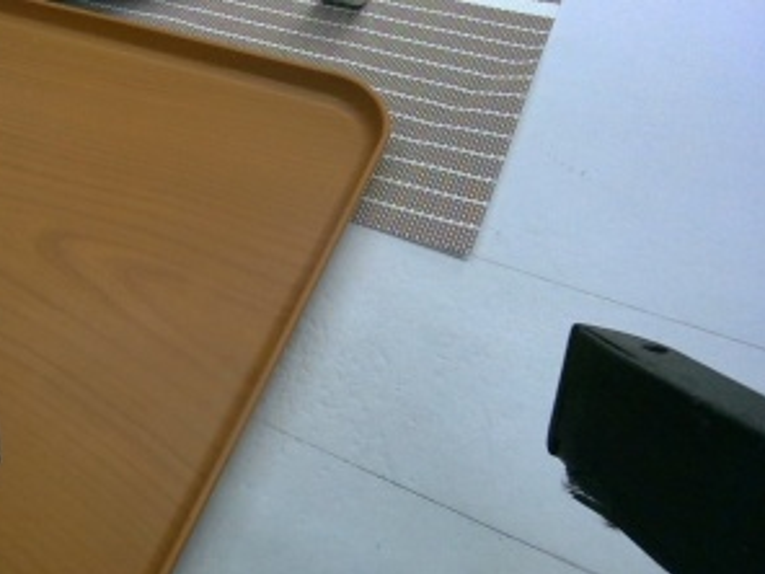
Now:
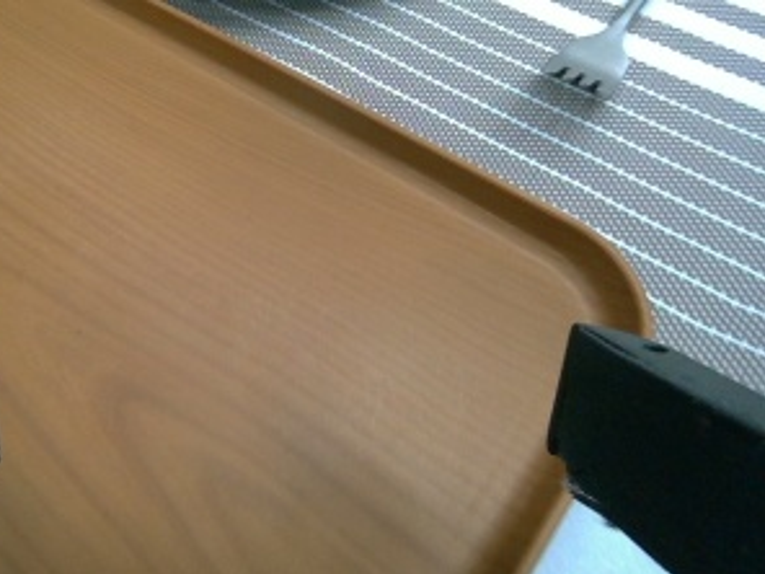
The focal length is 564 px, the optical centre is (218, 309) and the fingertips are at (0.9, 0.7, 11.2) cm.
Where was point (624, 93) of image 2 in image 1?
[372, 5]
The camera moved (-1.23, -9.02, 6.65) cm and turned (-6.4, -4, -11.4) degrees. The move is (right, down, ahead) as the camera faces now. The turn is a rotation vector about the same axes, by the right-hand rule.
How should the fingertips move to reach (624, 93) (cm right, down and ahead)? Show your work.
In image 1: (372, 5)
Lens distortion: small
Corrected for the turn = (372, 5) rotated by (6.4, 4, 11.4) degrees = (497, -46)
Parallax in y = -46 − 93 = -139 px
Pixels from centre = -46 − 309 = -355 px
Depth = (focal length × move down − pixels from centre × move ahead) / parallax = (564 × (-9.02) − (-355) × 6.65) / (-139) = (-5087.28 − (-2360.75)) / (-139) = -2726.53 / (-139) = 19.6 cm
Right of the camera ≈ 14.3 cm
Down from the camera ≈ -7.6 cm
Offset = (right, down, depth) − fingertips = (14.3, -7.6, 19.6) − (0.9, 0.7, 11.2) = (13.4, -8.3, 8.4) cm
Between the fingers? no
